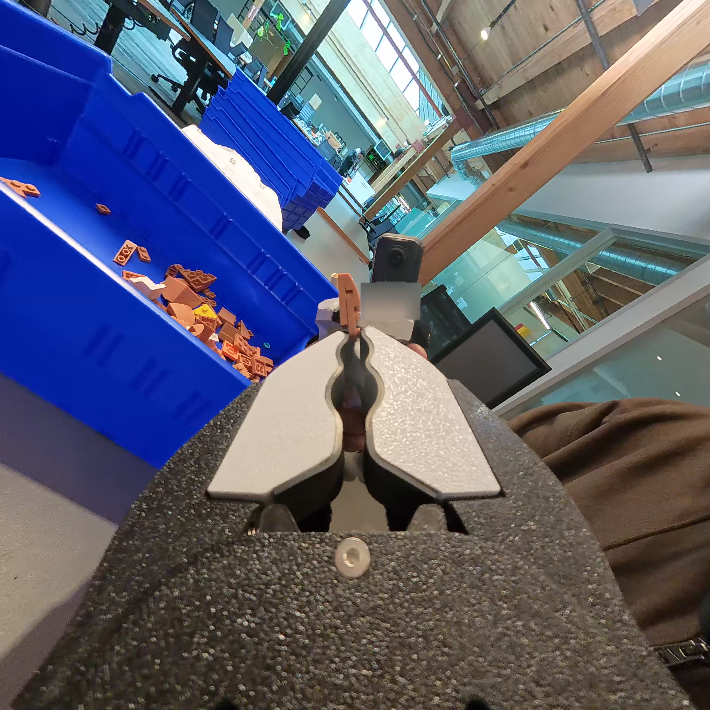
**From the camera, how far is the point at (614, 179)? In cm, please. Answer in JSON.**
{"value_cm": 305}

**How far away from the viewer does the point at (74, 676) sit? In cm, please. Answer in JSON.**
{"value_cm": 4}

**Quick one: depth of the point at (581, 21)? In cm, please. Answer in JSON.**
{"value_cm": 267}

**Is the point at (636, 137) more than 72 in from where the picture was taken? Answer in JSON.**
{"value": true}

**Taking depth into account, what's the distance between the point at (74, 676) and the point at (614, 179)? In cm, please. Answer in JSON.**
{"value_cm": 444}

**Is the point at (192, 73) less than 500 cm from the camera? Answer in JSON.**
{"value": true}

